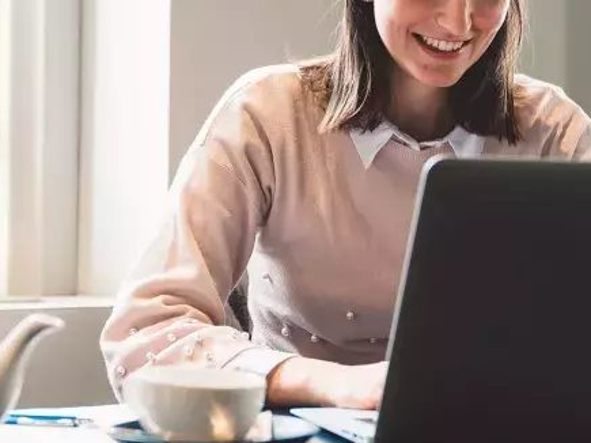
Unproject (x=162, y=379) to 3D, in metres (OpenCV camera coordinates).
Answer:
(-0.10, 0.12, 0.95)

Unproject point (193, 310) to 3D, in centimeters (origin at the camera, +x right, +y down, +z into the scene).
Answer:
(-11, 10, 137)

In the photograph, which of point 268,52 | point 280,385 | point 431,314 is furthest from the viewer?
point 268,52

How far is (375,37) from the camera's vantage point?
168 cm

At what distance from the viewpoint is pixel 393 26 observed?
5.15ft

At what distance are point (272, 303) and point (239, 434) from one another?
699 millimetres

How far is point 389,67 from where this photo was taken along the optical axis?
1.68m

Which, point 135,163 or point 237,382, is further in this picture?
point 135,163

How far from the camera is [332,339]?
1.60 meters

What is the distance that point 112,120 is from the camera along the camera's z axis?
229 centimetres

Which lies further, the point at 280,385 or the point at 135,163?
the point at 135,163

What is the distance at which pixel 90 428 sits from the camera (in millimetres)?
1102

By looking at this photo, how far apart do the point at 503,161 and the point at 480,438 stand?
0.26 m

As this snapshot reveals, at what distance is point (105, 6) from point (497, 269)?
1578mm

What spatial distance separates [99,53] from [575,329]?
5.13ft

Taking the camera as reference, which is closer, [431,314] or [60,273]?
[431,314]

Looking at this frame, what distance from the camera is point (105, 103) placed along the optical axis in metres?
2.30

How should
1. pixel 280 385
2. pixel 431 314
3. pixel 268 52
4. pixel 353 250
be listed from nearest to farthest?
pixel 431 314, pixel 280 385, pixel 353 250, pixel 268 52

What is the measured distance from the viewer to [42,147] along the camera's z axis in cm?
232

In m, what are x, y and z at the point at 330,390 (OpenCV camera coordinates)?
(0.03, 0.16, 1.19)

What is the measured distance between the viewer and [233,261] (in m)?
1.53

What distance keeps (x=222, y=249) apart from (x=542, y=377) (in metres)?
0.61

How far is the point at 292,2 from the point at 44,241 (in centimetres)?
66
